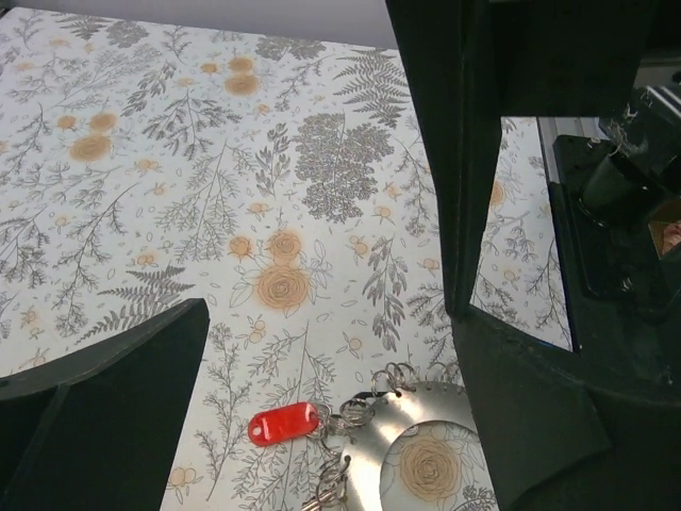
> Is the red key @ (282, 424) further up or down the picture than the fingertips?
In the picture, the red key @ (282, 424) appears further down.
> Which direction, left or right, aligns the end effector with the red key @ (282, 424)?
Hmm, left.
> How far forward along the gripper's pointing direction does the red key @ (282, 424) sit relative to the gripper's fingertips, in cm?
Close to 1.3cm.
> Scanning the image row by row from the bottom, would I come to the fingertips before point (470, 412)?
No.
